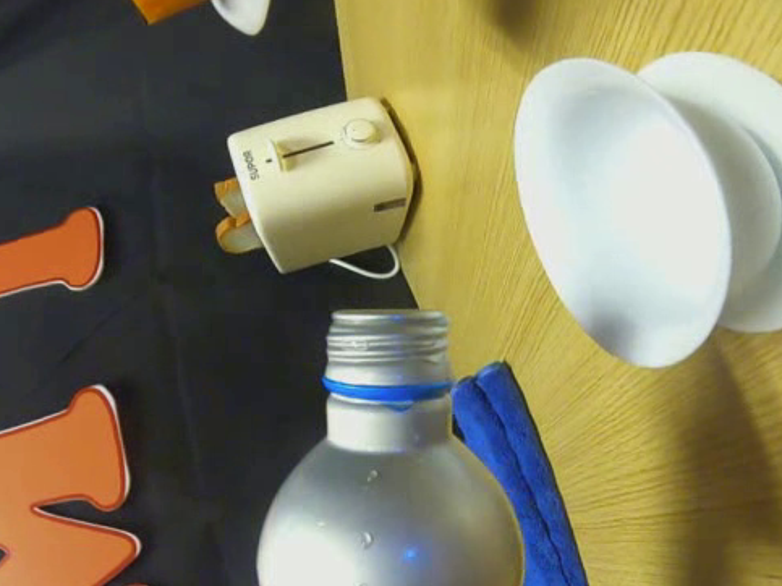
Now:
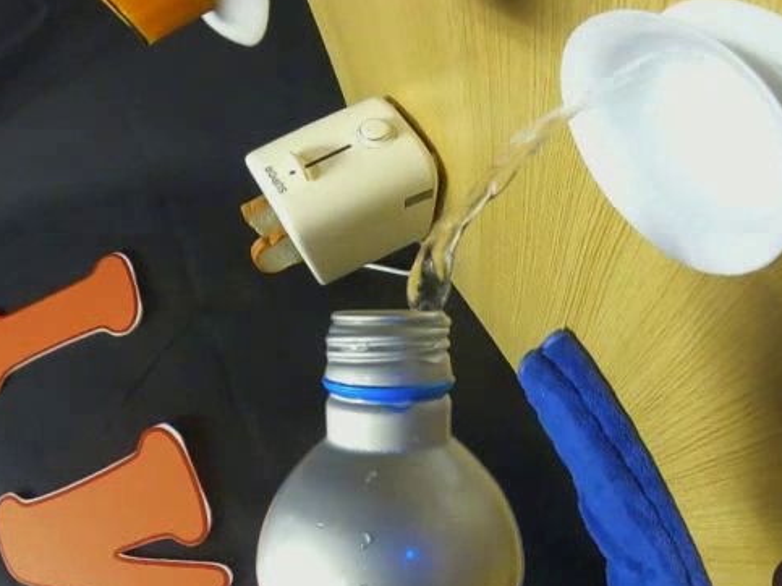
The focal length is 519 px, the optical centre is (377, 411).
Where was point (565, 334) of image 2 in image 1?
[502, 367]
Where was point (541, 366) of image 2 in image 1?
[472, 395]
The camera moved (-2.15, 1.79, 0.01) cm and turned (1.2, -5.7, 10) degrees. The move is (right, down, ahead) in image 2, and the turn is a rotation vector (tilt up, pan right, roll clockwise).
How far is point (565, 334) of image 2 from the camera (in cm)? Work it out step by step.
Same point in image 1: (502, 367)
Lens distortion: too large to triangulate
Depth ~ 44.2 cm
